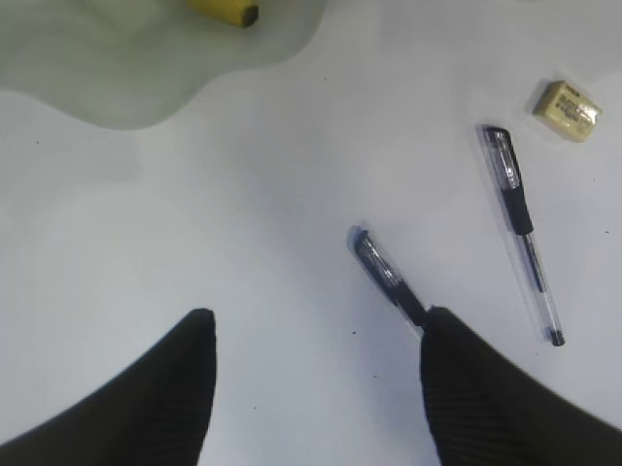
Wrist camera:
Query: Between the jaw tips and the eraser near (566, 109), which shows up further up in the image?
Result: The eraser near (566, 109) is further up in the image.
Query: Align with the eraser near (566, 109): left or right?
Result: Looks like right.
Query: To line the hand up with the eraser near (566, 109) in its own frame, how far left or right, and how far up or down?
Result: The gripper should go 14.1 cm to the right and 3.2 cm up.
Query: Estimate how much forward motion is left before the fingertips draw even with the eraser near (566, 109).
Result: It's 17.8 cm.
